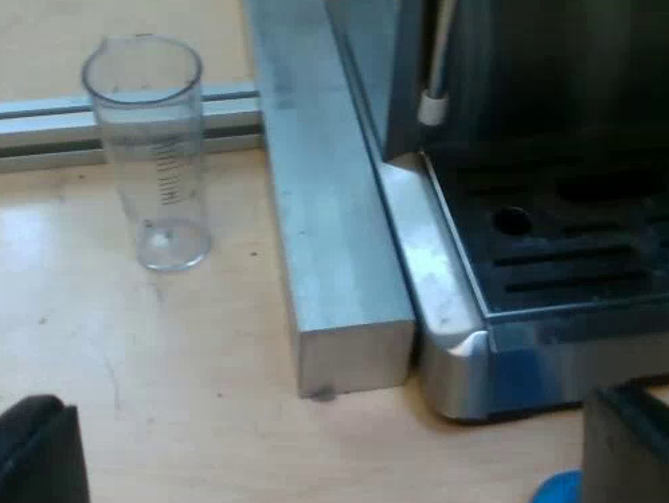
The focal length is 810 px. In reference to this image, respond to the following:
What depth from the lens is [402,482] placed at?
1.156 ft

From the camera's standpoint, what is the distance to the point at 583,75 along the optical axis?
40.1 centimetres

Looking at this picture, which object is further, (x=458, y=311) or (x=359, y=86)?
(x=359, y=86)

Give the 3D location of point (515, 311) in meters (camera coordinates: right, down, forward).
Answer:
(0.076, 0.025, 0.346)

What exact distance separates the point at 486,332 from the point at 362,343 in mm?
54

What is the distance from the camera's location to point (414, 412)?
1.236 ft

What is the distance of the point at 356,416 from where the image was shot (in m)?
0.37

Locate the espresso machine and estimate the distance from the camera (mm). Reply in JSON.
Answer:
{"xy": [550, 61], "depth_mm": 391}

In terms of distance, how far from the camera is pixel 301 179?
41.0 centimetres

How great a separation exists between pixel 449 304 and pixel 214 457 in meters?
0.12

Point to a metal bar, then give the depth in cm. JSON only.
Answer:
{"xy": [329, 234], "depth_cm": 38.4}

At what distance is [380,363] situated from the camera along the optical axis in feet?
1.21

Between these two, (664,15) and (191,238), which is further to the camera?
(191,238)

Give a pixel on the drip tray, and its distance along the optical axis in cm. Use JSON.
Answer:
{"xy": [603, 256], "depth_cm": 37.1}

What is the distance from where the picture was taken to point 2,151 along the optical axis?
475mm

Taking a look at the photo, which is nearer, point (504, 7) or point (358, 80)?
point (504, 7)

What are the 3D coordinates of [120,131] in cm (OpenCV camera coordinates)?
(-9.5, -5.3, 36.2)

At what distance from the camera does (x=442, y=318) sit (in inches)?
13.70

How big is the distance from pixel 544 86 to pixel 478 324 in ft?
0.43

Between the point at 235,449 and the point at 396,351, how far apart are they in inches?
3.31
